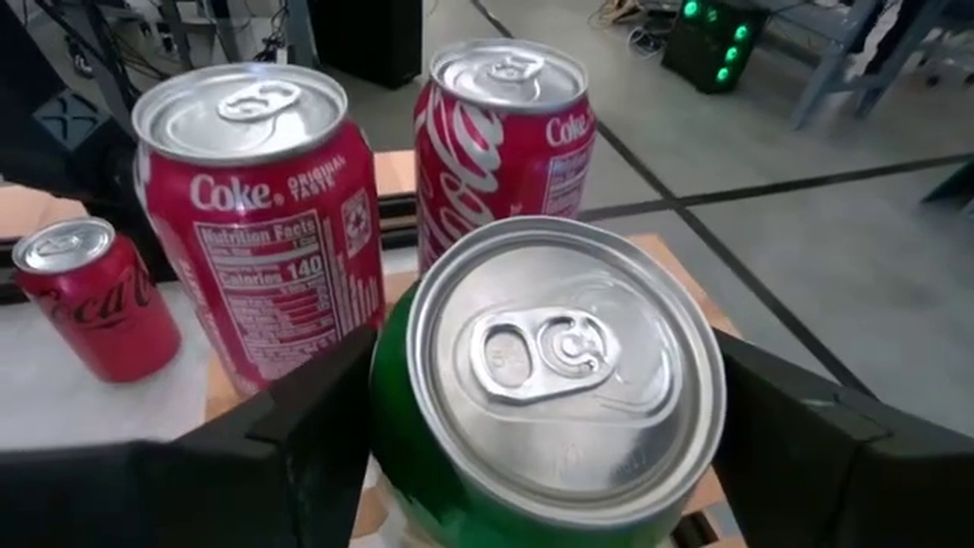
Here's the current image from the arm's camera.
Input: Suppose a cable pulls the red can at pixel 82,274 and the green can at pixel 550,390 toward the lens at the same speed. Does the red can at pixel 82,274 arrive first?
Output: no
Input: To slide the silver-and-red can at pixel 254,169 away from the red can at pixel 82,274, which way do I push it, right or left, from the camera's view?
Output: right
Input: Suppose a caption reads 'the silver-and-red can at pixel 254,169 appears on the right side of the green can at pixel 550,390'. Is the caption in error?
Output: yes
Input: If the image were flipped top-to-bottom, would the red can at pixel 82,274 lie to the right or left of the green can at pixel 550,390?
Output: left
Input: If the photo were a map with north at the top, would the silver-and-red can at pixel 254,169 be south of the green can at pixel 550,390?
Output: no
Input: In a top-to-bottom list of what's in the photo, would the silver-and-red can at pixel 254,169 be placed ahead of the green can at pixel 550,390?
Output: yes
